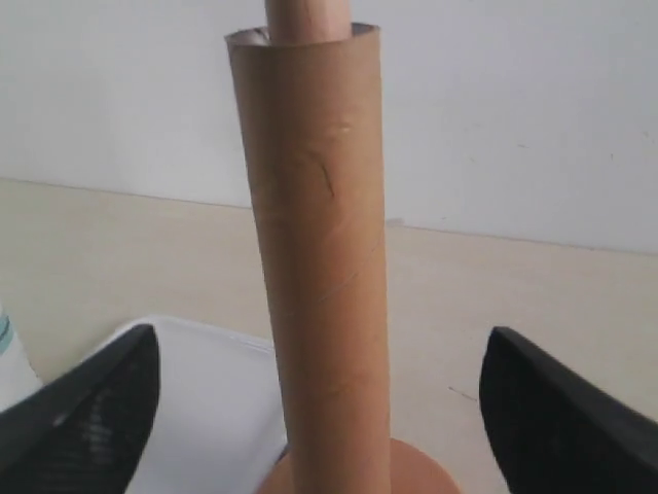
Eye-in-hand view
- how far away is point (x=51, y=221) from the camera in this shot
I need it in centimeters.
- Approximately 71.8 cm.
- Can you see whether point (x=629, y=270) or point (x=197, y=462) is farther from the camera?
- Point (x=629, y=270).
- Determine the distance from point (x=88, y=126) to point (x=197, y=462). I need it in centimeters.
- Approximately 53.7 cm.
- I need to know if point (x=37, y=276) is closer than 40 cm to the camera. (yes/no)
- No.
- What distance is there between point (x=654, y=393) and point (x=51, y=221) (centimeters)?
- Approximately 72.4 cm.
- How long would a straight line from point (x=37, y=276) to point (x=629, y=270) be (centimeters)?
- Approximately 62.5 cm.
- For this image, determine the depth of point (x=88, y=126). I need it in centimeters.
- Approximately 71.2 cm.
